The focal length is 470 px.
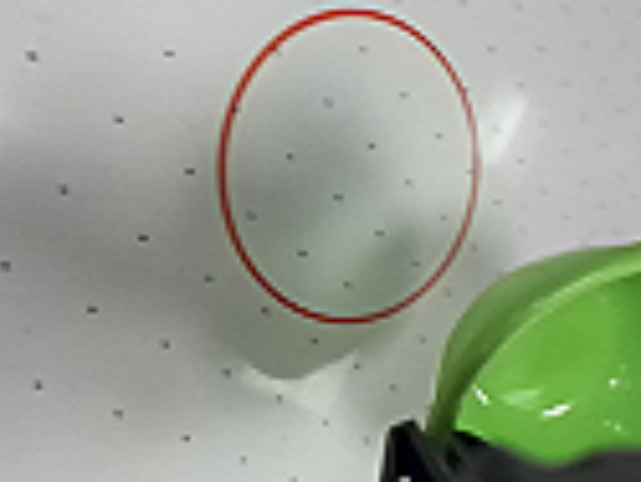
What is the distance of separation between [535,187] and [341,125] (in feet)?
0.395

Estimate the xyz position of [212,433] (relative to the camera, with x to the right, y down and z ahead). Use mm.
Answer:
(-41, 74, 180)

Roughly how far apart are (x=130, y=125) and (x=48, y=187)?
3.3 centimetres

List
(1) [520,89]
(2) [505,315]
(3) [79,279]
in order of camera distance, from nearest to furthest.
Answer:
(2) [505,315], (3) [79,279], (1) [520,89]

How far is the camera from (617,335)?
0.559 ft

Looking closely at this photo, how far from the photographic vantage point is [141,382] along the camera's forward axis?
0.167 meters

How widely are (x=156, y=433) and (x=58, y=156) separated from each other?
100 mm

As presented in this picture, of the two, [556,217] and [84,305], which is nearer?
[84,305]

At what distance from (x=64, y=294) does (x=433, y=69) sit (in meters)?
0.177

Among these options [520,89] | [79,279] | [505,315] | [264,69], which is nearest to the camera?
[505,315]

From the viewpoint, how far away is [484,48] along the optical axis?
0.228 m

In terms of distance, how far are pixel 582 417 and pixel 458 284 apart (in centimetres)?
7.7

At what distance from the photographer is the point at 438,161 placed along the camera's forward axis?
219 millimetres

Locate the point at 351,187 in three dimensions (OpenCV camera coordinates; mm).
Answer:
(13, -23, 201)

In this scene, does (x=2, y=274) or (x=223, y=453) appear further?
(x=223, y=453)

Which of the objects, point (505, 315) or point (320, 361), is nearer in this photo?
point (505, 315)

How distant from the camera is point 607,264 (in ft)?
0.390

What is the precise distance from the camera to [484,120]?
0.230 metres

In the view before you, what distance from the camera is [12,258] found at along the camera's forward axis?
0.490 ft

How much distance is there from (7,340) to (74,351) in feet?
0.062

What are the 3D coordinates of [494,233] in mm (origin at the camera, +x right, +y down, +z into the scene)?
(90, -4, 236)

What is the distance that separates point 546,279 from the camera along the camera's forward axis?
5.06 inches

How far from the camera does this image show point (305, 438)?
0.647 ft
